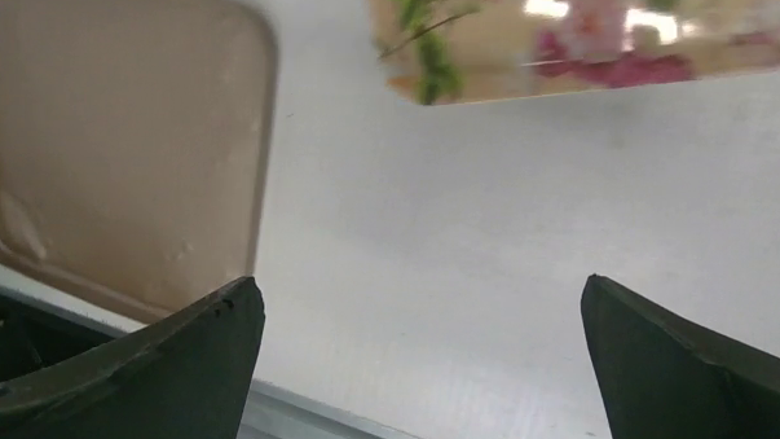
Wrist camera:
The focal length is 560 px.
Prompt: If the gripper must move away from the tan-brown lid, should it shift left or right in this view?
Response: Right.

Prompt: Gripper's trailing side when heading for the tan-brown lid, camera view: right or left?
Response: Right.

